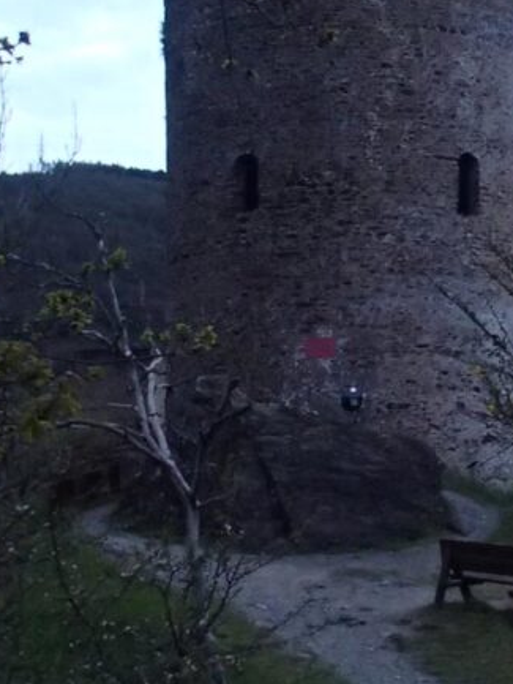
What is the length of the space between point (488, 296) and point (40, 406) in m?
14.7

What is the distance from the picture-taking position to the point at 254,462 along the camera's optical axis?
55.1 feet

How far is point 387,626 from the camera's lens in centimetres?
1237

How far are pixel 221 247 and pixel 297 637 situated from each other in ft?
25.7

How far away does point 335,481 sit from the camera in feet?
54.2

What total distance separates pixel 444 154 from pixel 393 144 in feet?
2.37

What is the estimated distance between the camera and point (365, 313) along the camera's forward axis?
18146 mm

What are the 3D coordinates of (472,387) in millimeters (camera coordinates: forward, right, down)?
(18228, 2770, 586)

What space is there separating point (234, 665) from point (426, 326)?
10.9m

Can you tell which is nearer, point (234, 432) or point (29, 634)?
point (29, 634)

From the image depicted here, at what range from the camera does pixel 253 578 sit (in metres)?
14.2

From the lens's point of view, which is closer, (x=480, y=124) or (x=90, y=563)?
(x=90, y=563)

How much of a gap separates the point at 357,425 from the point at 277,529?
222 centimetres

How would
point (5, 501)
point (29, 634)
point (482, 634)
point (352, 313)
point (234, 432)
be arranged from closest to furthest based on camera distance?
point (5, 501) → point (29, 634) → point (482, 634) → point (234, 432) → point (352, 313)

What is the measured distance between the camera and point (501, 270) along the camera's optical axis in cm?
1713

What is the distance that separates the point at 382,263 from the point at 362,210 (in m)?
0.71

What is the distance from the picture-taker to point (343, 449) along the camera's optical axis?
16990 mm

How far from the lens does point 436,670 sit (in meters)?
10.8

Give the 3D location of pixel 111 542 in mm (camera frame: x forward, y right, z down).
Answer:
(15327, -1548, 2144)

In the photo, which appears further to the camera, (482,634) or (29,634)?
(482,634)

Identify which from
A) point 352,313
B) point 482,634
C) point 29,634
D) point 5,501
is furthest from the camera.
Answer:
point 352,313

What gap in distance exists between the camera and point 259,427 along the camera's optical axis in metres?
17.4

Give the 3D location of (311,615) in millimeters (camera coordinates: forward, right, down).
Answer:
(12772, 496, 2454)
